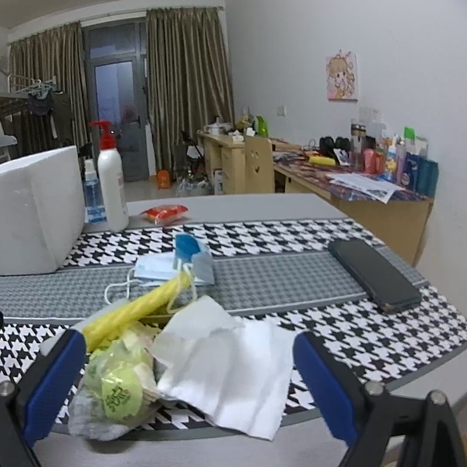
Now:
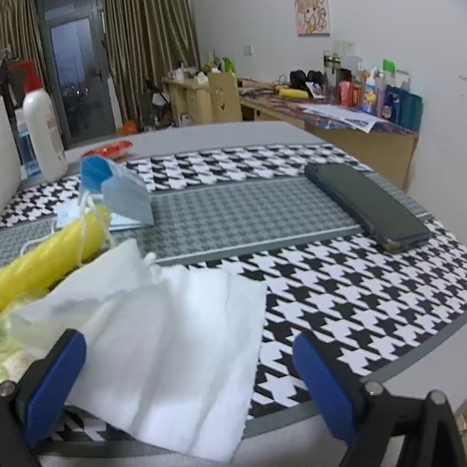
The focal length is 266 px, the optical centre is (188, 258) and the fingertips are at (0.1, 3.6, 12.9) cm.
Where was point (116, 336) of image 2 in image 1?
[200, 359]
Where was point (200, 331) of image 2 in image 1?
[253, 359]
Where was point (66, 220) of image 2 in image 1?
[143, 272]
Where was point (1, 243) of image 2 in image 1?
[77, 279]
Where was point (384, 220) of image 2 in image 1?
[385, 288]
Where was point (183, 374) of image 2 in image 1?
[244, 385]
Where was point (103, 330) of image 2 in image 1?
[192, 355]
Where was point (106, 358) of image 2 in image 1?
[195, 372]
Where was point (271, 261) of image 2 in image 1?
[300, 317]
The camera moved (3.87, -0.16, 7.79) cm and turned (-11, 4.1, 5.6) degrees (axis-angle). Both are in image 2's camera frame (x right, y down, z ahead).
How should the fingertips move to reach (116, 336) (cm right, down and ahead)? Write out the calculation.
In image 1: (200, 359)
Lens distortion: too large to triangulate
Depth ≈ 12.2 cm
Right of the camera ≈ -3.5 cm
Down from the camera ≈ 3.8 cm
From the fingertips = (right, down, depth) - fingertips = (-3.5, 3.8, 12.2) - (0.1, 3.6, 12.9) = (-3.6, 0.2, -0.7) cm
Between the fingers? maybe
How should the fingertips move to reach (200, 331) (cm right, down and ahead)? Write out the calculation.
In image 1: (253, 359)
Lens distortion: too large to triangulate
Depth ≈ 14.4 cm
Right of the camera = (x - centre x) × depth / focal length = (200 - 188) × 14.4 / 266 = 0.6 cm
Down from the camera = (y - centre y) × depth / focal length = (331 - 258) × 14.4 / 266 = 4.0 cm
From the fingertips = (right, down, depth) - fingertips = (0.6, 4.0, 14.4) - (0.1, 3.6, 12.9) = (0.5, 0.4, 1.5) cm
Between the fingers? maybe
